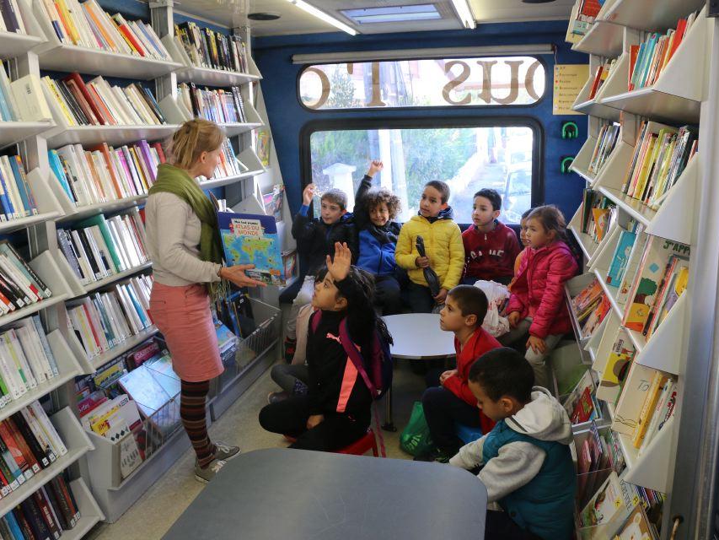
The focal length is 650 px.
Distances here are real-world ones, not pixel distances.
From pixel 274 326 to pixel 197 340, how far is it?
1.67 meters

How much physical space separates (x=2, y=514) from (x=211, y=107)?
8.76 feet

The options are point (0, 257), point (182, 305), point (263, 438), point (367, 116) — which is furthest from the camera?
point (367, 116)

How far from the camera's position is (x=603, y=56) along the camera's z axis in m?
3.86

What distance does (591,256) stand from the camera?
3272 mm

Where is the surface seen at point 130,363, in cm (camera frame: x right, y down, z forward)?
(-121, 49, 341)

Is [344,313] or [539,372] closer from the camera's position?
[344,313]

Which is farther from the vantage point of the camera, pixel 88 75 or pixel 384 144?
pixel 384 144

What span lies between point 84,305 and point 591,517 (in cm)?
228

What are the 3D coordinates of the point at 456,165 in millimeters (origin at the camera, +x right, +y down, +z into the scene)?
(811, -872, 5474)

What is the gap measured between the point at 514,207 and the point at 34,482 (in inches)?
159

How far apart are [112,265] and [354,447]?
1.43 metres

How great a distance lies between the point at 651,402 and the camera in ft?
6.47

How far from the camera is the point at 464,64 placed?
17.1 feet

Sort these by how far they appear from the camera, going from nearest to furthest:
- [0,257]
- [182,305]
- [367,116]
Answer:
[0,257] < [182,305] < [367,116]

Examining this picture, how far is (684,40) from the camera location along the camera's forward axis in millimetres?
1582

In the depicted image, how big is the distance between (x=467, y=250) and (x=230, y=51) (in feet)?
7.23

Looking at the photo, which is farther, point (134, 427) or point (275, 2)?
point (275, 2)

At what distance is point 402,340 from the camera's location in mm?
3783

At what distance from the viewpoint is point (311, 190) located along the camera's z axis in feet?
16.0

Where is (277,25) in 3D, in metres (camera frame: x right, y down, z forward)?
(-0.61, -1.83, 4.89)

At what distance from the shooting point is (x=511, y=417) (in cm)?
225

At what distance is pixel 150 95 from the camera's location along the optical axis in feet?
11.6
